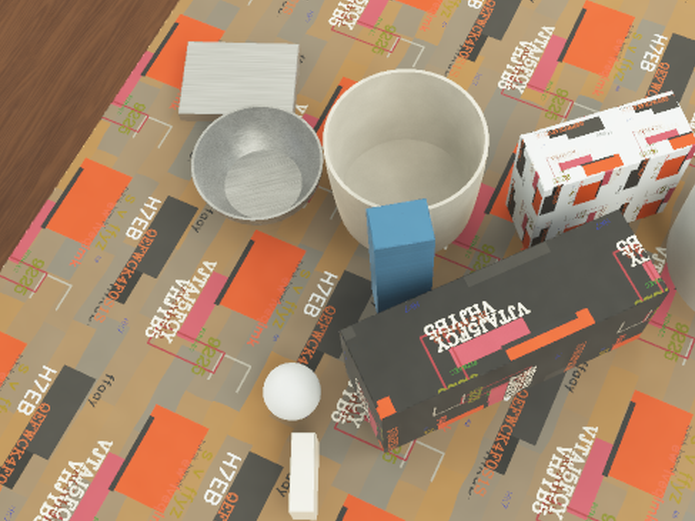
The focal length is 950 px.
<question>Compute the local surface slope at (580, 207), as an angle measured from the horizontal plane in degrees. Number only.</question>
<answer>90</answer>
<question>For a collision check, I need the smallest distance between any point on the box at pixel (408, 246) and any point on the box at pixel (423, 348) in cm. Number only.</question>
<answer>1.4</answer>
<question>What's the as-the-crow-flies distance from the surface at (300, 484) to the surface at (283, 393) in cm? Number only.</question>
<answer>6.3</answer>
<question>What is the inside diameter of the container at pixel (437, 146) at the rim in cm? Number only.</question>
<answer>11.1</answer>
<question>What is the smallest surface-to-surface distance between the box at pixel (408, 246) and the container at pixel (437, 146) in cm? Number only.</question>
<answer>1.5</answer>
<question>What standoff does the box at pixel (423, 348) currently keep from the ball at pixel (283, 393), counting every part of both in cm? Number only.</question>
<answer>2.2</answer>
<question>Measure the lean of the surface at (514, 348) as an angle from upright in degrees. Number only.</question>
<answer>89</answer>
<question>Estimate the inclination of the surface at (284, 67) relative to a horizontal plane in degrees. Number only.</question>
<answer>0</answer>
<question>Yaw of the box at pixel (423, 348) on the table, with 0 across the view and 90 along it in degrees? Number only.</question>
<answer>24</answer>
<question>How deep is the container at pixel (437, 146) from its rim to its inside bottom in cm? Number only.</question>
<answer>8.3</answer>
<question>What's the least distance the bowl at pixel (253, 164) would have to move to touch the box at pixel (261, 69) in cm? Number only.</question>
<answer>1.6</answer>
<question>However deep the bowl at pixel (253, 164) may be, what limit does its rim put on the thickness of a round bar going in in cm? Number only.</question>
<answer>9.6</answer>
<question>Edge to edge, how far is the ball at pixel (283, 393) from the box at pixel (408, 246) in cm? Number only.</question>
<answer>6.3</answer>
